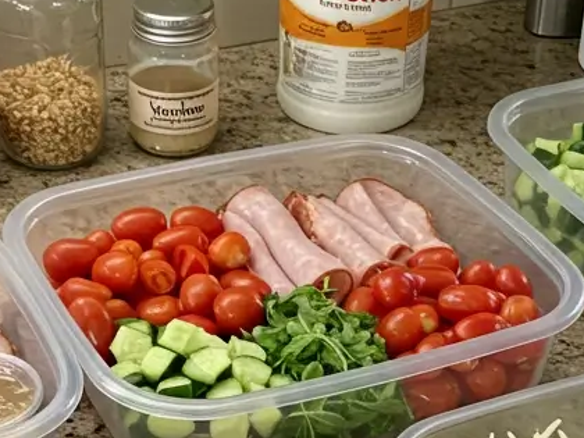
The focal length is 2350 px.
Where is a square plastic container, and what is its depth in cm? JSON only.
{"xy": [327, 398], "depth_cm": 121.9}
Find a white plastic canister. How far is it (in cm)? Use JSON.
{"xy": [353, 25], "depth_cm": 141.5}
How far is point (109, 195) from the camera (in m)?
1.361
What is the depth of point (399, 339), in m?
1.264
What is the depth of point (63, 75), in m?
1.414
